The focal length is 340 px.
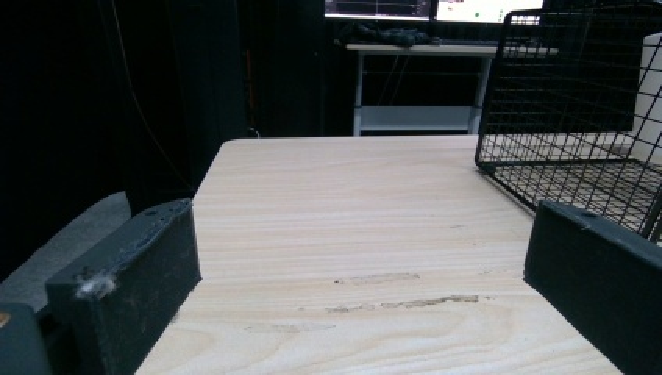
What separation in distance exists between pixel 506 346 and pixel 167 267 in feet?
0.587

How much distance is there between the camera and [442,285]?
221mm

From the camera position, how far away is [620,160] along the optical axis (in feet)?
1.387

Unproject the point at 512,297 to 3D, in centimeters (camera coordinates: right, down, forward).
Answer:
(11.4, 6.9, 21.1)

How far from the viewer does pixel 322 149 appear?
1.512ft

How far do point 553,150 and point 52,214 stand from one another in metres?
1.796

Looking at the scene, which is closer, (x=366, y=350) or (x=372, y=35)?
(x=366, y=350)

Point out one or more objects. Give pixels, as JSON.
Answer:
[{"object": "basket", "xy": [573, 110]}]

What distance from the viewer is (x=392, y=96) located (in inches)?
78.84

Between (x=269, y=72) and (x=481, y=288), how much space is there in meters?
1.718

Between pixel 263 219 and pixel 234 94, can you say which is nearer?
pixel 263 219

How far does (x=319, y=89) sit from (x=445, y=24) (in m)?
0.796

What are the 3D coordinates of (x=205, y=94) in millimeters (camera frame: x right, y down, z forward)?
(-471, -349, 1265)

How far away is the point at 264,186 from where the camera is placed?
14.03 inches

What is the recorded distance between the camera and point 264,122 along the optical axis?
1853 mm

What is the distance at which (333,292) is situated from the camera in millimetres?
215

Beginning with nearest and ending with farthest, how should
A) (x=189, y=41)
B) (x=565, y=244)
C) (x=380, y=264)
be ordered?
(x=565, y=244) < (x=380, y=264) < (x=189, y=41)

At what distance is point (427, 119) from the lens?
1.822 m
